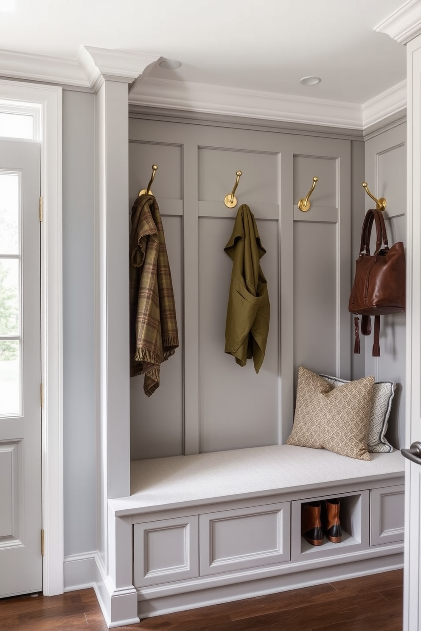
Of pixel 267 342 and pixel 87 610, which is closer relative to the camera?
pixel 87 610

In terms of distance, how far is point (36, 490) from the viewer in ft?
7.96

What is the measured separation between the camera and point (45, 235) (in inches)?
95.0

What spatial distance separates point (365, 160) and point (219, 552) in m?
2.25

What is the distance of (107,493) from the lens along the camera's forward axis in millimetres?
2283

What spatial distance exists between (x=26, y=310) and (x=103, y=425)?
621 mm

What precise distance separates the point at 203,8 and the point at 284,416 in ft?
6.56

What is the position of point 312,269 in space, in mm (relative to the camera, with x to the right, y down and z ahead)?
(577, -259, 3025)

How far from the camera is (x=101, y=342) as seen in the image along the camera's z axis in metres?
2.38

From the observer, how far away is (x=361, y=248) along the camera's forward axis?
2834mm

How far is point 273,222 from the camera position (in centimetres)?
295

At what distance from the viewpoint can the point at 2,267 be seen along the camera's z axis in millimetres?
2395

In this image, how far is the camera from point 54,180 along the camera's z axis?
2424 mm

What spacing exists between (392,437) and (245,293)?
114 centimetres

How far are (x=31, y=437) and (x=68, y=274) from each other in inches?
29.8

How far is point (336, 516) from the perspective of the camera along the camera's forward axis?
99.7 inches

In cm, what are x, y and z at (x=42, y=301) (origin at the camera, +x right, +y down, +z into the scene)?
(-76, -6, 243)

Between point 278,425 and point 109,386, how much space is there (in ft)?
3.60

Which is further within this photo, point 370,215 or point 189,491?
point 370,215

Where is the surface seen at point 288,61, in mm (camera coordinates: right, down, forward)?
(347, -1134, 2396)

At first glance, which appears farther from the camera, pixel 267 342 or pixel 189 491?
pixel 267 342
